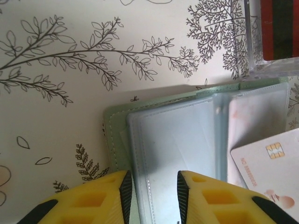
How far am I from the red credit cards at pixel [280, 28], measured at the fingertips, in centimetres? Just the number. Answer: 13.5
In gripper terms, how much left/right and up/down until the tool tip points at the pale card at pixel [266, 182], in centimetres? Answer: 8.2 to the right, 3.1 down
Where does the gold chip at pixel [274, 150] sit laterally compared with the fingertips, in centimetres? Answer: 8.2 to the right
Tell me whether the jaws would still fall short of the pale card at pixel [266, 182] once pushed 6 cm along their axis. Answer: nope
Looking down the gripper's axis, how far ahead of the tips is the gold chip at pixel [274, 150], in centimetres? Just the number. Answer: 3.0
